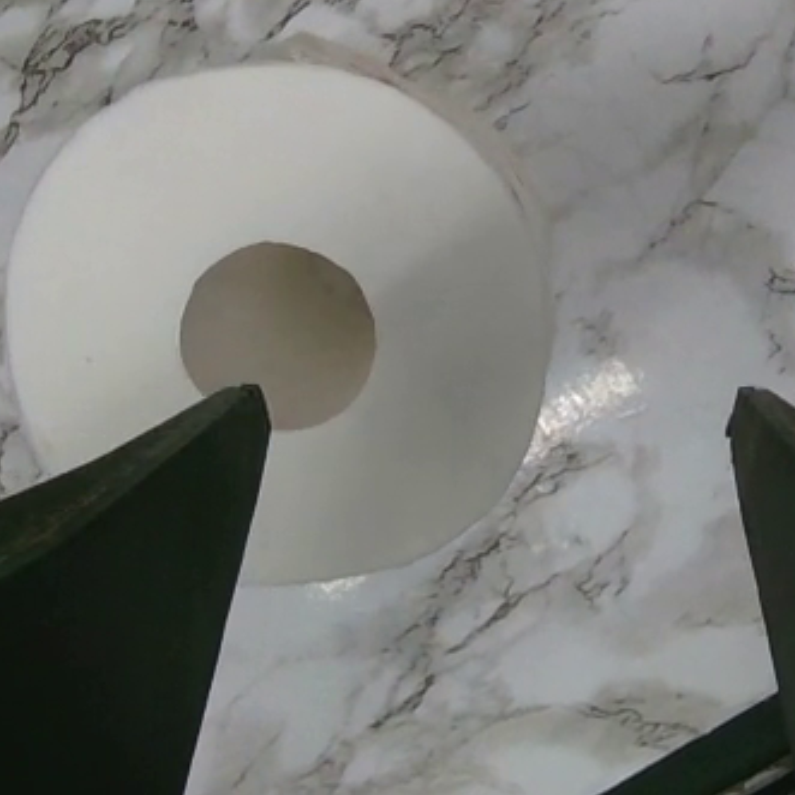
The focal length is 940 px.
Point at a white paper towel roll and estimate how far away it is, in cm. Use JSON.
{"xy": [349, 246], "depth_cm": 17.9}
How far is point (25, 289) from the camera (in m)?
0.18
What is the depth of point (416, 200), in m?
0.18
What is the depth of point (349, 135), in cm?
17.4
